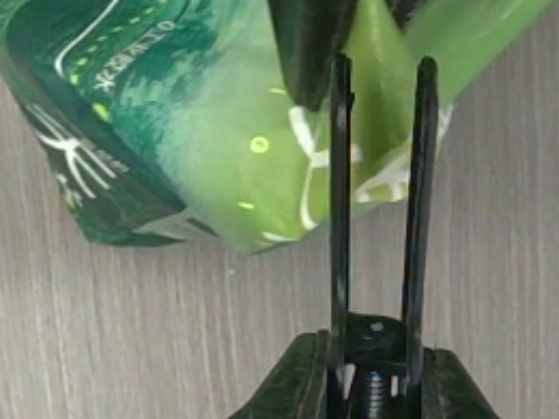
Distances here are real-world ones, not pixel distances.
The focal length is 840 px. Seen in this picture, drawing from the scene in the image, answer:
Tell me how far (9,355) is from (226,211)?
0.563 ft

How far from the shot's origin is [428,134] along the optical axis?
13.5cm

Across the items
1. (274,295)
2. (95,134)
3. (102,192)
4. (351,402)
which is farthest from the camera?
(274,295)

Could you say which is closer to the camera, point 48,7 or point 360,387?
point 360,387

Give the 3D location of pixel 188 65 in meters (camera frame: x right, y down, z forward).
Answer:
(-0.020, -0.033, 0.202)

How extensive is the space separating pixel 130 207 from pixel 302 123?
0.277 feet

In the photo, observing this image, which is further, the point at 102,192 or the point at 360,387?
the point at 102,192

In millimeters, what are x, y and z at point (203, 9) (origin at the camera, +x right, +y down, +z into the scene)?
(-18, -48, 210)

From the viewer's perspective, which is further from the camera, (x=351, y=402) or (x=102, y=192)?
(x=102, y=192)

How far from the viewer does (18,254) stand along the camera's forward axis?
0.33 m

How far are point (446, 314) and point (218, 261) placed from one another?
0.10 m

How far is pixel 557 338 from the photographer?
15.03 inches

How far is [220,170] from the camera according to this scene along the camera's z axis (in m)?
0.19

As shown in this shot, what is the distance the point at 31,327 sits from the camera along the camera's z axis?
33.3 centimetres

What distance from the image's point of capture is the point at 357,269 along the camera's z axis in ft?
1.18

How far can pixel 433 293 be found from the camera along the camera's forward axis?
1.202 feet

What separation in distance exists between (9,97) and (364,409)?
0.23 m

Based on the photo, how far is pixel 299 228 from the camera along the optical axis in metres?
0.19

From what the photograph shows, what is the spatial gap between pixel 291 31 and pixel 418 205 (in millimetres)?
44

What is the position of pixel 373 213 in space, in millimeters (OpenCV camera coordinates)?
(40, 2, 357)

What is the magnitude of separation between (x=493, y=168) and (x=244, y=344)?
0.13 m

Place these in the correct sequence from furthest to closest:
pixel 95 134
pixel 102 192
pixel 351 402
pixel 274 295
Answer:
pixel 274 295
pixel 102 192
pixel 95 134
pixel 351 402

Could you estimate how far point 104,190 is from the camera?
256mm
